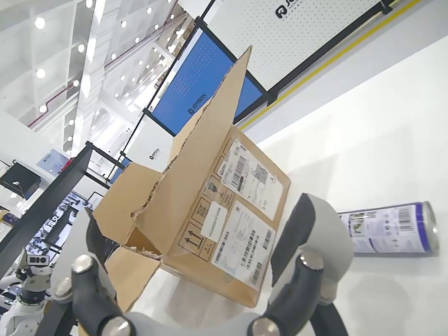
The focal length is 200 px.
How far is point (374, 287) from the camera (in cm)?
19.0
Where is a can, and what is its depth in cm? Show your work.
Pixel: (388, 226)
Edges: (386, 206), (392, 256)
Apparent size = √((392 - 386)² + (256 - 206)²) = 50 px
True size ≈ 4.7 cm
Depth = focal length × true size / apparent size = 200 × 4.7 / 50 = 18.8 cm
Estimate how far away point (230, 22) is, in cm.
191.6
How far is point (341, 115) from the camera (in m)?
0.363
